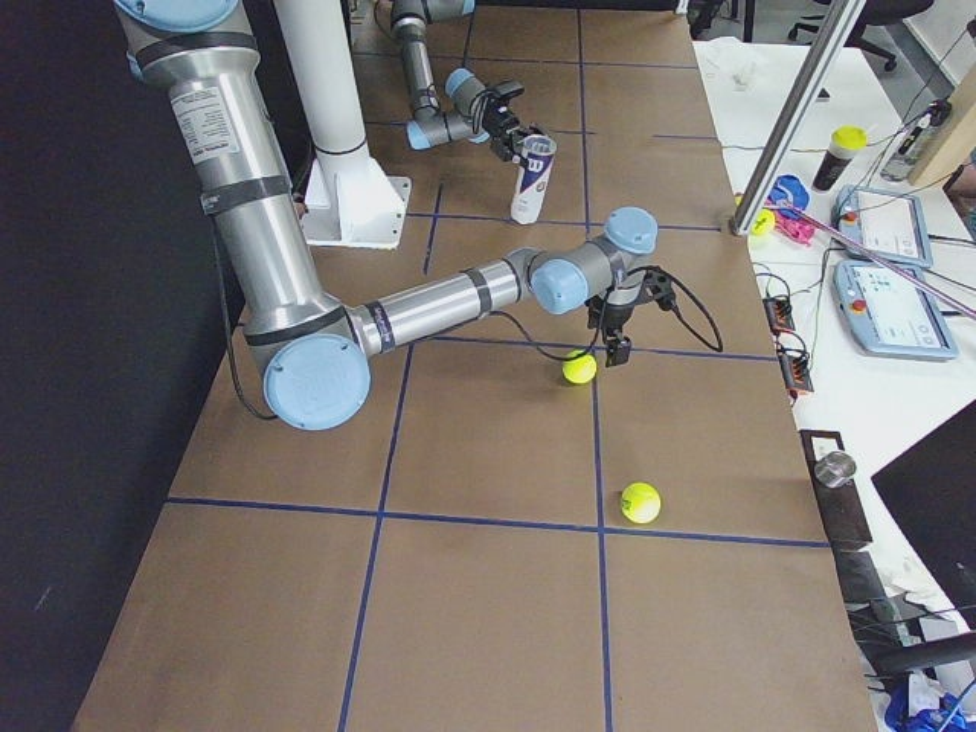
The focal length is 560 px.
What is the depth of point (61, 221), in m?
0.82
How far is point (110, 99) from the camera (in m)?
0.90
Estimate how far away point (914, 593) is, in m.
1.02
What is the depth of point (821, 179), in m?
1.70
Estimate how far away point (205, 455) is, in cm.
108.6
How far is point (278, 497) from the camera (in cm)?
103.7
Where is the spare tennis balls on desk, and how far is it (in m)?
(763, 224), 1.553 m
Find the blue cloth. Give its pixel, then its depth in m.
(789, 194), 1.671 m
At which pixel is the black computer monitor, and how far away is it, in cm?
(931, 491), 88.6 cm
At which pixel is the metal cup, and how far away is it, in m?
(831, 470), 1.079 m
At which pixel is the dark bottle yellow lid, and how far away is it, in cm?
(847, 139), 156.0 cm
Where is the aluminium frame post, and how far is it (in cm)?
(836, 28), 102.3 cm
